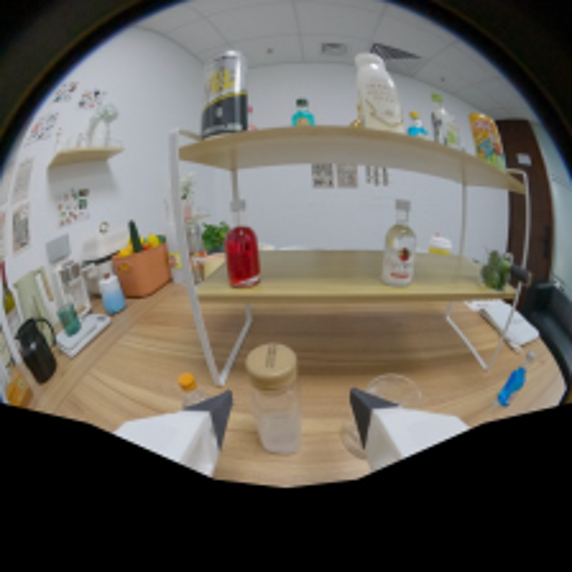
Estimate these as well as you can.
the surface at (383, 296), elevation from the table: 158mm.
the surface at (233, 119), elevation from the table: 353mm.
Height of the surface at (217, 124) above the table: 349mm.
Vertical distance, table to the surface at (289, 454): 0mm.
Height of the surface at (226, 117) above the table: 356mm.
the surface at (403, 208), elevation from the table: 250mm.
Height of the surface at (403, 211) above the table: 247mm.
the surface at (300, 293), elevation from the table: 160mm.
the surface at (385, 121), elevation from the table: 352mm.
